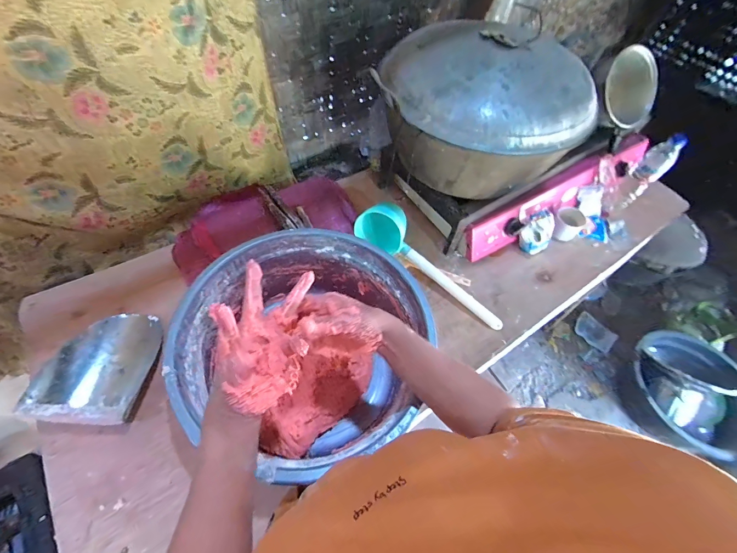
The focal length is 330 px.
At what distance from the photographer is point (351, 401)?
604 millimetres

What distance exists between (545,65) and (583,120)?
0.426 feet

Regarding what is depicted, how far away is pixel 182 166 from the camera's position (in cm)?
75.7

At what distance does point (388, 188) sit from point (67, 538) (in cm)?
94.5

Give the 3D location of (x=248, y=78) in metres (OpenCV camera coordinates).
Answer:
(-0.273, -0.450, 0.741)

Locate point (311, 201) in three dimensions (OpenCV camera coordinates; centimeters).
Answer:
(-15.7, -20.7, 90.1)

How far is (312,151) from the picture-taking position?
42.76 inches

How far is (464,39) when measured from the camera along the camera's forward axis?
0.667 meters

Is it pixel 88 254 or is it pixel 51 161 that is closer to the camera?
pixel 51 161

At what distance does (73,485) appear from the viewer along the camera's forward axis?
0.521m

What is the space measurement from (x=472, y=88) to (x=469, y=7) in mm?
747

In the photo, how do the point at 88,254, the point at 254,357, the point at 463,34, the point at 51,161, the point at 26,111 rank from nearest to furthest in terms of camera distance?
the point at 254,357
the point at 26,111
the point at 51,161
the point at 463,34
the point at 88,254

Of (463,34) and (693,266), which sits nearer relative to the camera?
(463,34)

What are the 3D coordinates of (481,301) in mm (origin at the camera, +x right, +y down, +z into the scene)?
(272, 60, 789)

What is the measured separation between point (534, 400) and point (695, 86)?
1874 mm

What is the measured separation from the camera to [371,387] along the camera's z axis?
2.259 feet

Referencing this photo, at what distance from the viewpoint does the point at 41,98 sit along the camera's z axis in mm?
531

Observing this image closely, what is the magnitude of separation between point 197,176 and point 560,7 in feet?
5.038

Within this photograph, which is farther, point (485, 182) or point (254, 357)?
point (485, 182)

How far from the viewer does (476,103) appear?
587 mm

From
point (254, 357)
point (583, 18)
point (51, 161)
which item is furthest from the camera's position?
point (583, 18)

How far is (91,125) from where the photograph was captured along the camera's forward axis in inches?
23.32

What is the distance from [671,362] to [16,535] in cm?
249.5
